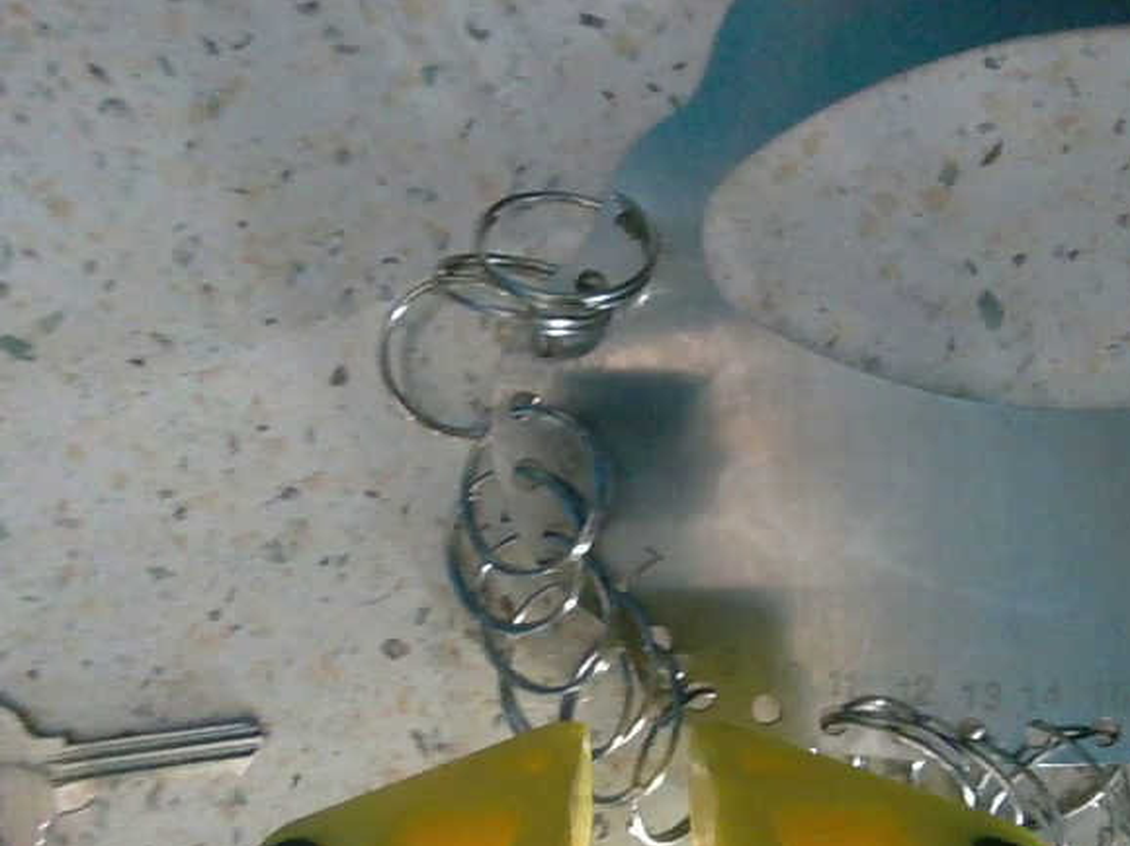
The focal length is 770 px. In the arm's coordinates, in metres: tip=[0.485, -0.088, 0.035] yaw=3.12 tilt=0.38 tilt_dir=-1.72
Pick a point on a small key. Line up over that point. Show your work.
Small key: pixel (49, 774)
Where the gripper would land: (632, 697)
Error right in the image: about -0.087 m
Error up in the image: about -0.011 m
Image right, in the arm's axes = (cos(yaw), sin(yaw)) = (cos(3.12), sin(3.12)) = (-1.000, 0.022)
Image up, in the arm's axes = (-sin(yaw), cos(yaw)) = (-0.022, -1.000)
Move = error right * image right + error up * image up = -0.087 * (-1.000, 0.022) + (-0.011) * (-0.022, -1.000) = (0.087, 0.009) m
New position = tip + move = (0.485, -0.088) + (0.087, 0.009) = (0.572, -0.079) m
Length of the move = sqrt(0.087^2 + 0.009^2) = 0.087 m
Lined up before moving (within 0.02 m)? 0.087 >= 0.02, so no
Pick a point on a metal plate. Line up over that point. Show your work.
Metal plate: pixel (835, 530)
Where the gripper would land: (632, 697)
Error right in the image: about 0.029 m
Error up in the image: about 0.025 m
Image right, in the arm's axes = (cos(yaw), sin(yaw)) = (cos(3.12), sin(3.12)) = (-1.000, 0.022)
Image up, in the arm's axes = (-sin(yaw), cos(yaw)) = (-0.022, -1.000)
Move = error right * image right + error up * image up = 0.029 * (-1.000, 0.022) + 0.025 * (-0.022, -1.000) = (-0.030, -0.024) m
New position = tip + move = (0.485, -0.088) + (-0.030, -0.024) = (0.455, -0.112) m
Length of the move = sqrt((-0.030)^2 + (-0.024)^2) = 0.038 m
Lined up before moving (within 0.02 m)? 0.038 >= 0.02, so no
